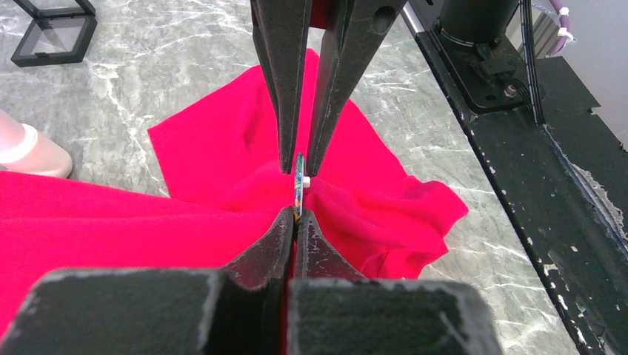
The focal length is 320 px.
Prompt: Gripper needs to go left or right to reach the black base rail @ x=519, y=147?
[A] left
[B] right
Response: [B]

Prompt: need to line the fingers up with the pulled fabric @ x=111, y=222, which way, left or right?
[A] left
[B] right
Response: [A]

